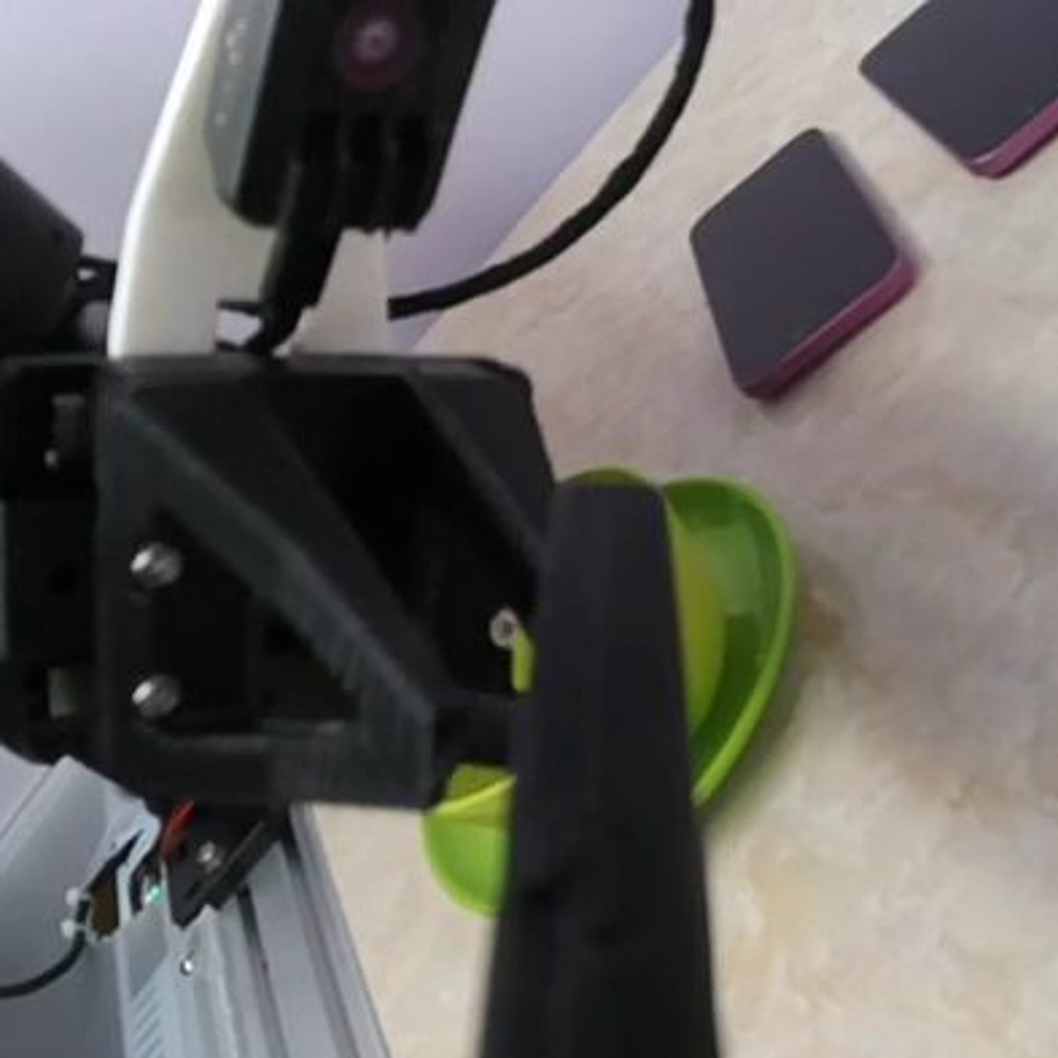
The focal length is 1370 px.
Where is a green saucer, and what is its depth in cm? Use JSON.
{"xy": [730, 523], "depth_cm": 41.0}
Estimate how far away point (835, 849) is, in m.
0.326
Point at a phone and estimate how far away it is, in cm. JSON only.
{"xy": [798, 254], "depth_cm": 47.8}
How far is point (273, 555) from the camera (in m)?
0.177
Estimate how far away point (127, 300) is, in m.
0.217
